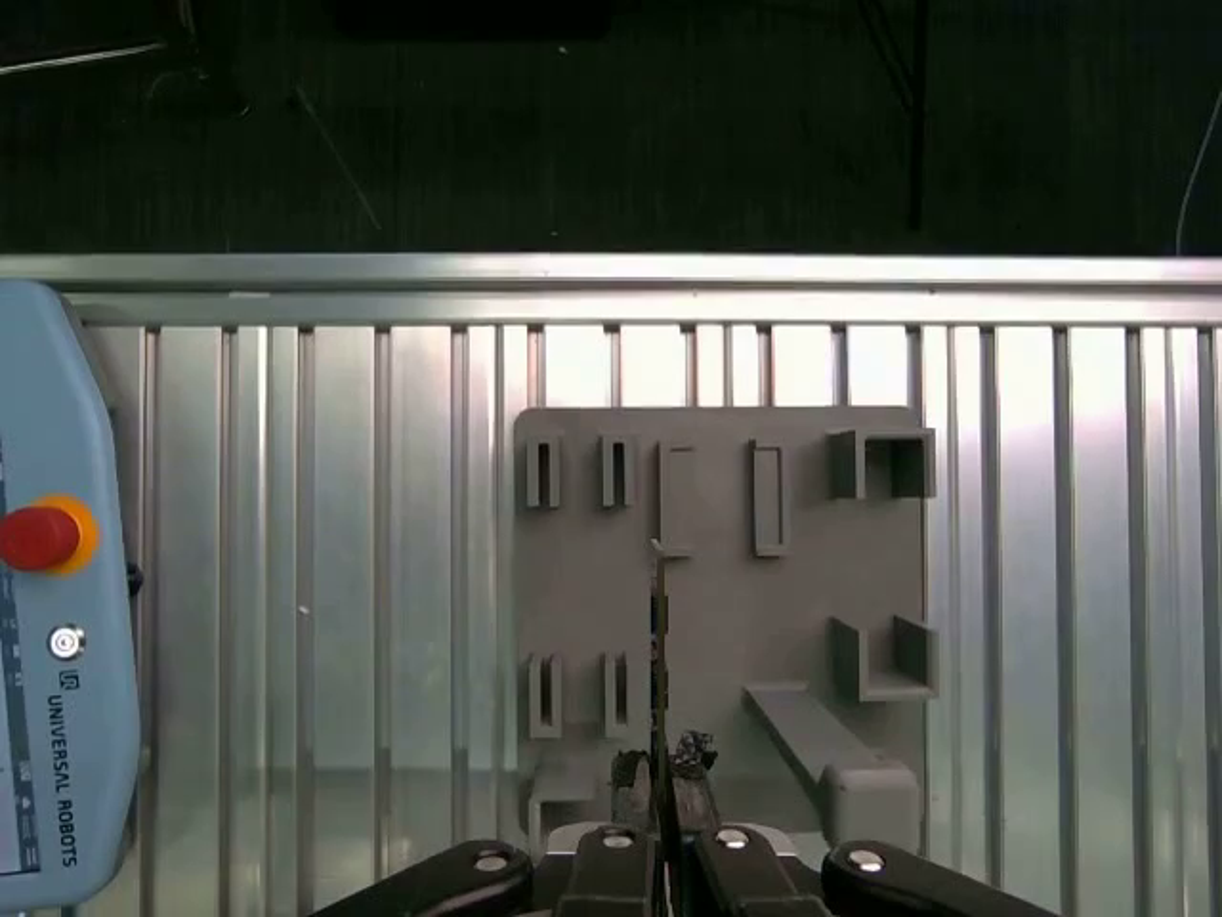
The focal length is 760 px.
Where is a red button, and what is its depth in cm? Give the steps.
Pixel: (41, 535)
Edge pixels: (40, 507), (40, 570)
Apparent size = 570 - 507 = 63 px
Physical size ≈ 2.8 cm
Distance from the camera = focal length · physical size / apparent size = 760 · 2.8 / 63 = 33.8 cm
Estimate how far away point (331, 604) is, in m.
0.39
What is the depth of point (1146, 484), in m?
0.40
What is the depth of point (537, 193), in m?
1.21
